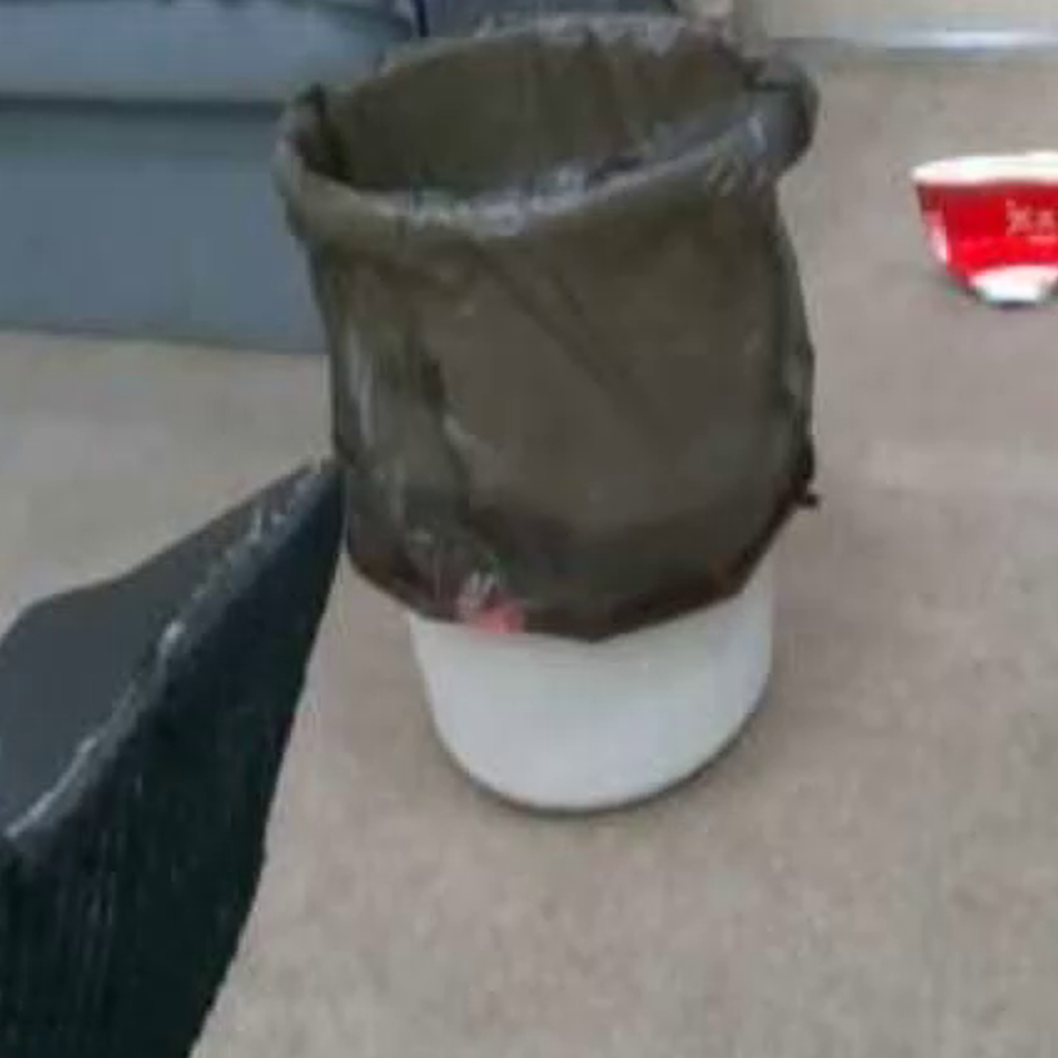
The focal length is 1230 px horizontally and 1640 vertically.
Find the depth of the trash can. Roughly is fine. 51 centimetres
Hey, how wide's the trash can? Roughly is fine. 22 centimetres
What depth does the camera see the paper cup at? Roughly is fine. 99 centimetres
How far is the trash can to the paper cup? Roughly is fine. 59 centimetres
